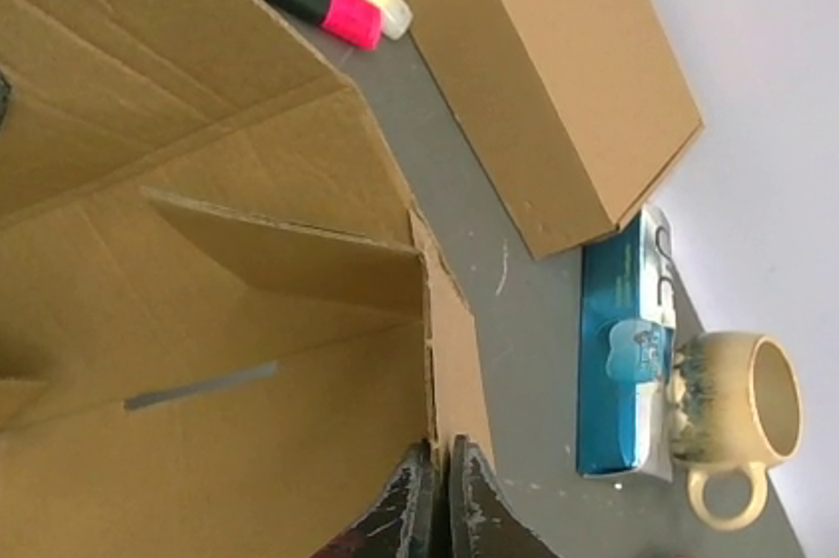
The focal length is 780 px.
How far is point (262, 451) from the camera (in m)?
0.23
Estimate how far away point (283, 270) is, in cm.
20.0
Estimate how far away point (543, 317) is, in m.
0.50
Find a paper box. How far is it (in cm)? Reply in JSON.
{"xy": [541, 40], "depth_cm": 44.3}
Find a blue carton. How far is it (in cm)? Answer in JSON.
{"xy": [630, 274], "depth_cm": 52.0}
